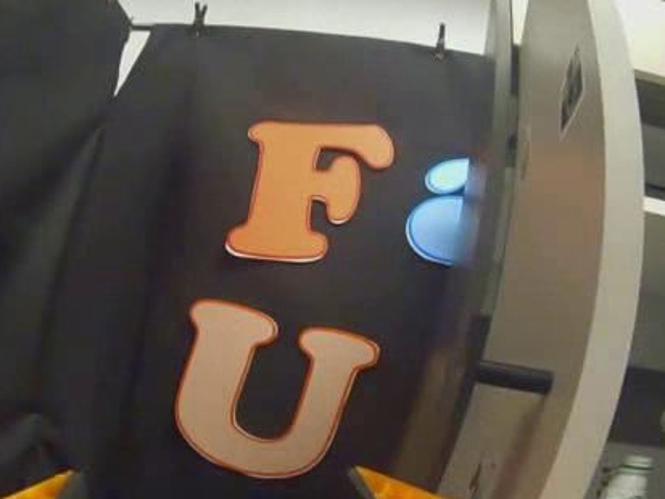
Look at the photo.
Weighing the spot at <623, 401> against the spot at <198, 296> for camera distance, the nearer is the spot at <623, 401>.
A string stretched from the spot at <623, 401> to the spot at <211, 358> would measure sixty-five centimetres.
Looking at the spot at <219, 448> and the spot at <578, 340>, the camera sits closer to the spot at <578, 340>.
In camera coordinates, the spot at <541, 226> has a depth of twenty-six centimetres.
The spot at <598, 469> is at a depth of fifty-seven centimetres.
